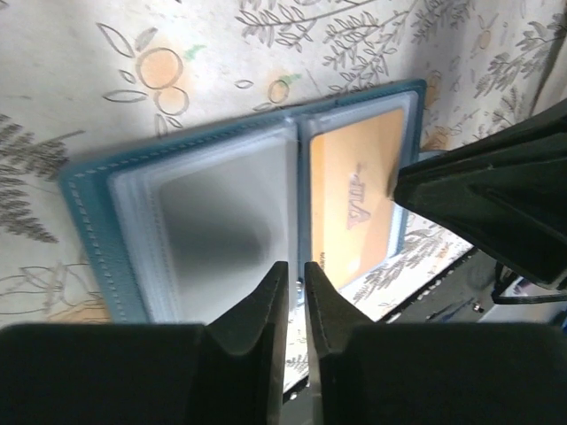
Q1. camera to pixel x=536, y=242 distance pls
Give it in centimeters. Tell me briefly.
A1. The depth of pixel x=536, y=242 is 15.7 centimetres.

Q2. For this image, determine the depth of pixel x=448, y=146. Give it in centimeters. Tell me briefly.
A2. The distance from the camera to pixel x=448, y=146 is 22.1 centimetres.

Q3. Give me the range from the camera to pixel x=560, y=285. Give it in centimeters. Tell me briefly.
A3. In this image, the depth of pixel x=560, y=285 is roughly 15.5 centimetres.

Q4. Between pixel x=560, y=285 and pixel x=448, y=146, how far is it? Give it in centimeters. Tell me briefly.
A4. Straight-line distance, pixel x=448, y=146 to pixel x=560, y=285: 9.8 centimetres.

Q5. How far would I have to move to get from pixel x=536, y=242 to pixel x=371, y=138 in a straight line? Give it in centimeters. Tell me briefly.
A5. The direct distance between pixel x=536, y=242 and pixel x=371, y=138 works out to 8.4 centimetres.

